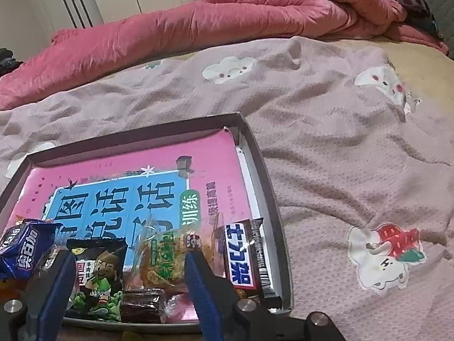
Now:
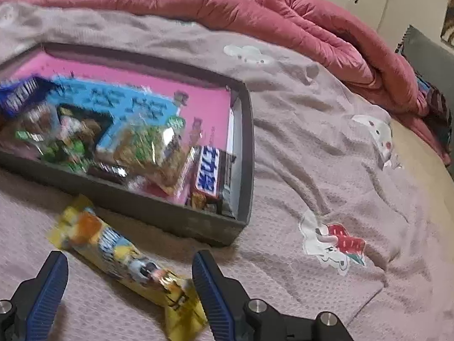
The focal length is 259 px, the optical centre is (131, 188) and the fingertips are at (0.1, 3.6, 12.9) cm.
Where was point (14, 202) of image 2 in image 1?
out of view
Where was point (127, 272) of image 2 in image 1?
out of view
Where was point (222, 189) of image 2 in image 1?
[258, 274]
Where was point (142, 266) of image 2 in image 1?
out of view
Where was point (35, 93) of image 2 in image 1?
[39, 241]
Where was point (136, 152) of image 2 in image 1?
[160, 271]
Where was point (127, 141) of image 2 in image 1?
[148, 261]
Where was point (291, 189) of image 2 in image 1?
[329, 218]
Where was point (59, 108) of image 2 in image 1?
[70, 247]
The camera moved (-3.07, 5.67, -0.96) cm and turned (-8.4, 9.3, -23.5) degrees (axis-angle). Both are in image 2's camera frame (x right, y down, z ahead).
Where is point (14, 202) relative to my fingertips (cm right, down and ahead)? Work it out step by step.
In image 1: out of view, so can't triangulate
Depth ≈ 18.2 cm
Right of the camera ≈ -8.9 cm
Down from the camera ≈ 1.1 cm
From the fingertips = (right, down, depth) - fingertips = (-8.9, 1.1, 18.2) - (0.1, 3.6, 12.9) = (-9.0, -2.5, 5.3) cm
Between the fingers? no
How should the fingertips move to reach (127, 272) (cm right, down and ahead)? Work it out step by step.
In image 1: out of view, so can't triangulate
Depth ≈ 13.5 cm
Right of the camera = (x - centre x) · depth / focal length = (127 - 131) · 13.5 / 259 = -0.2 cm
Down from the camera = (y - centre y) · depth / focal length = (272 - 188) · 13.5 / 259 = 4.4 cm
From the fingertips = (right, down, depth) - fingertips = (-0.2, 4.4, 13.5) - (0.1, 3.6, 12.9) = (-0.3, 0.8, 0.6) cm
Between the fingers? maybe
